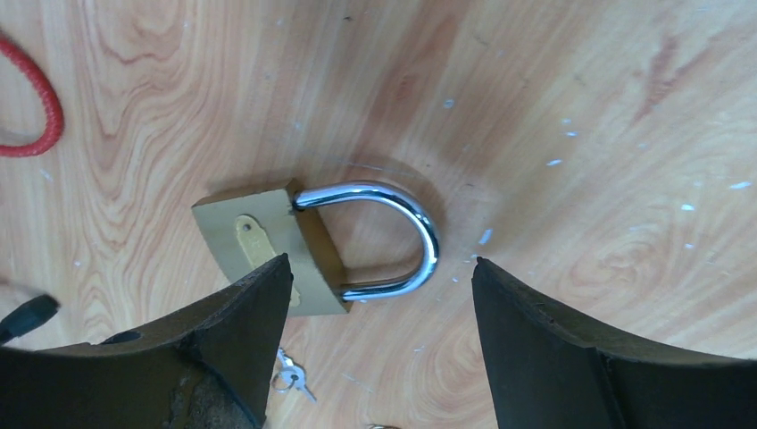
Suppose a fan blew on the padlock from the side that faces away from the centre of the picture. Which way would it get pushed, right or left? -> right
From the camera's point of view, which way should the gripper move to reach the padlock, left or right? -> left
